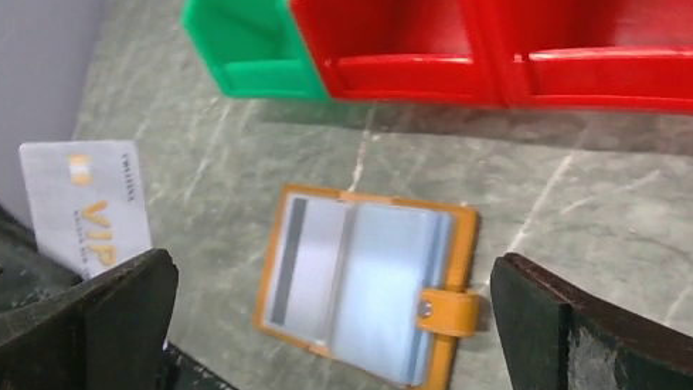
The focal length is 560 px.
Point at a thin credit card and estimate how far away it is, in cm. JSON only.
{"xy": [85, 193], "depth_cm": 21.4}
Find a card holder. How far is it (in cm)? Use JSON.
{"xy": [366, 271], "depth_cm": 32.8}
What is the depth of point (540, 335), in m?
0.109
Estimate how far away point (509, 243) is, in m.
0.282
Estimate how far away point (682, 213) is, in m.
0.233
